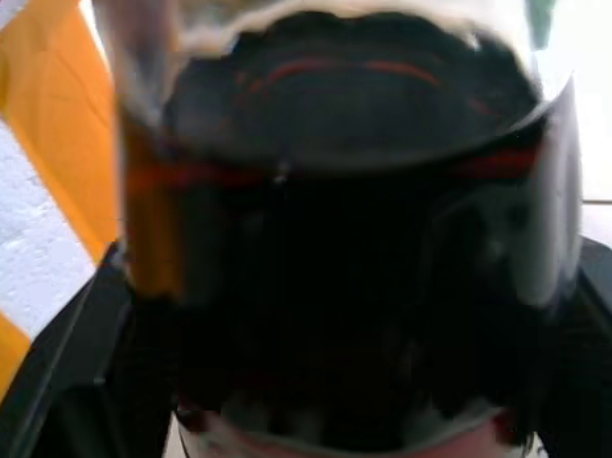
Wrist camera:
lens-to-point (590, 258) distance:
74 mm.
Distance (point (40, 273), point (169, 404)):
90 mm.
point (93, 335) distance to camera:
61 mm.
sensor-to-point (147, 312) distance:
65 mm.
